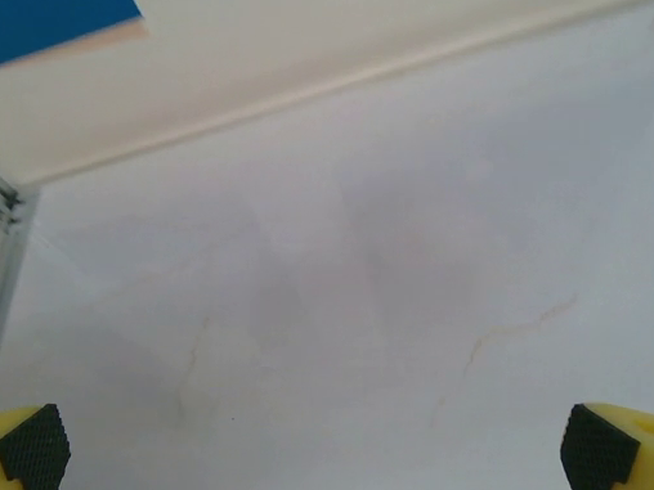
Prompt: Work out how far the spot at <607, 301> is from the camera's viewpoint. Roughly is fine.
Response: 34 cm

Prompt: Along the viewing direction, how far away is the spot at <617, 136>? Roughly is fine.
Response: 42 cm

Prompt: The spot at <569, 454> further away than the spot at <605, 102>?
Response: no

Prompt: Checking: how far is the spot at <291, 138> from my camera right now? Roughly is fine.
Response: 50 cm

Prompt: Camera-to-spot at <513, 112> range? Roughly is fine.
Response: 46 cm

